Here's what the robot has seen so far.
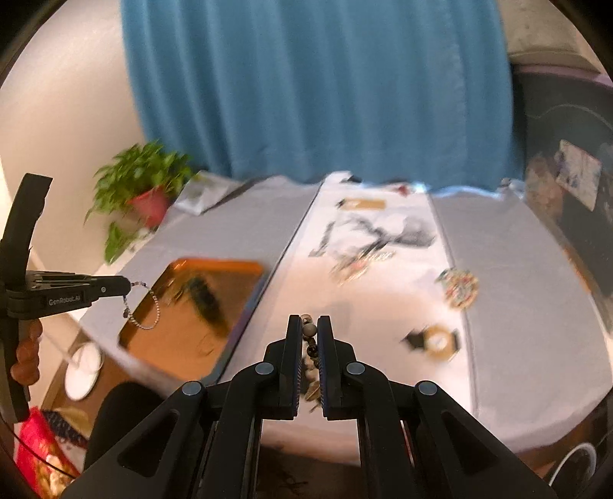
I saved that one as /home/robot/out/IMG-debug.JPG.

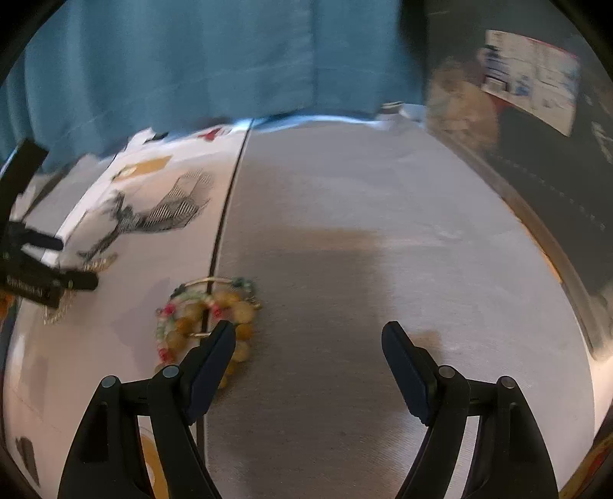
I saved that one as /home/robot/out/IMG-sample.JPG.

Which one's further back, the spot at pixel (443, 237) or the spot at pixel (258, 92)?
The spot at pixel (258, 92).

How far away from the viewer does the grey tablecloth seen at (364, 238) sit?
About 189 mm.

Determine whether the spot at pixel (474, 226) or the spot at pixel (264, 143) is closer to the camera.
The spot at pixel (474, 226).

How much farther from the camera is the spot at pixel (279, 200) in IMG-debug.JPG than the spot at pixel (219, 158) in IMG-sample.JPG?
381 mm.

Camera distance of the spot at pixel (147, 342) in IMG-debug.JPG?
About 328 mm.

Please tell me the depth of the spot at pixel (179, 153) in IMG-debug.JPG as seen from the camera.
About 710 mm.

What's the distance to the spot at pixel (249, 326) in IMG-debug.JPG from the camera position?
About 337 mm.

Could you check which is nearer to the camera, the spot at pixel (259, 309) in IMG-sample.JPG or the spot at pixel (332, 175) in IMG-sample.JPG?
The spot at pixel (259, 309) in IMG-sample.JPG.

